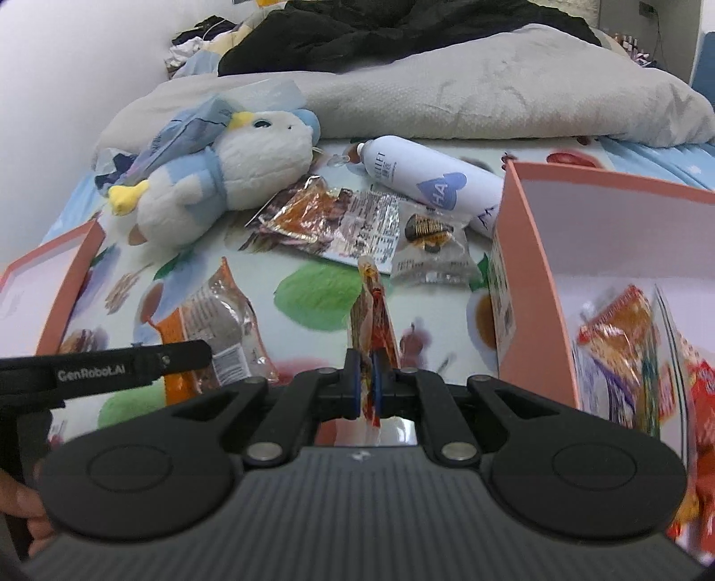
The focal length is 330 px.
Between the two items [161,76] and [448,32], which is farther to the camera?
[161,76]

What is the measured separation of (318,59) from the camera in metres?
0.490

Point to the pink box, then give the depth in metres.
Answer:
[527,286], 0.162 metres

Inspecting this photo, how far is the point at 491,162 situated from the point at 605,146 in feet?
0.751

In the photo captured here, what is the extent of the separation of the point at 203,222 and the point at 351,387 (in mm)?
310

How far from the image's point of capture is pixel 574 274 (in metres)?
0.257

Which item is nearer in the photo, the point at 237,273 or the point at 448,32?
the point at 237,273

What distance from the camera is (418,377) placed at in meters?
0.093

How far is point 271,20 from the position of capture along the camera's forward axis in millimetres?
504

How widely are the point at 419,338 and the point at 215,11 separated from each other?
217.7 cm

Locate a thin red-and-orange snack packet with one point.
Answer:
(373, 313)

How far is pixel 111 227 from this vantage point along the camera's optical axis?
0.424m

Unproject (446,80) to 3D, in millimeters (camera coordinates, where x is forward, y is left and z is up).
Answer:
(412, -121, 285)

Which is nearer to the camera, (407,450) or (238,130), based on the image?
(407,450)

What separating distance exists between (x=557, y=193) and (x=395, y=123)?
0.889 ft

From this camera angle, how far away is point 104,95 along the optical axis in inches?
36.33

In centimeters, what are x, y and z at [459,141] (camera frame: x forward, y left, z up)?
(42.2, -13.4, 18.8)

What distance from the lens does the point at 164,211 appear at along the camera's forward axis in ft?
0.963

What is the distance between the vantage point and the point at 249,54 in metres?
0.547
